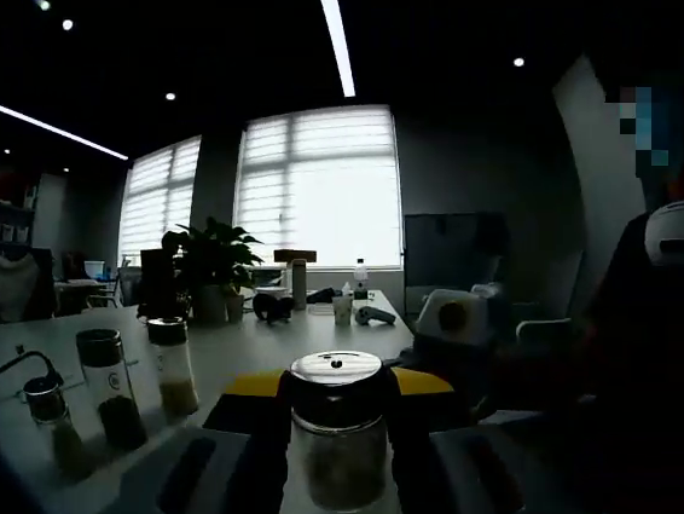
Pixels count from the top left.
Input: I'd like the distance from the camera to the spot at pixel (x=464, y=140). Round it.
Output: About 2.1 meters
Input: Next: depth of the spot at pixel (x=140, y=247) minus depth of the spot at pixel (x=218, y=340). Round it.
Output: About 2.2 meters
Input: dist the spot at pixel (x=464, y=140) to the spot at pixel (x=218, y=340)? Round it.
Output: About 2.6 meters
Input: Which has the lower depth value, the spot at pixel (x=322, y=165) or the spot at pixel (x=272, y=363)?
Output: The spot at pixel (x=272, y=363)
Input: How far off is the spot at pixel (x=417, y=142) from whoever took this picture? Round it.
Output: About 2.2 meters
Input: What's the 3D distance the spot at pixel (x=140, y=247) to the spot at pixel (x=425, y=169)? Round it.
Output: About 3.7 meters
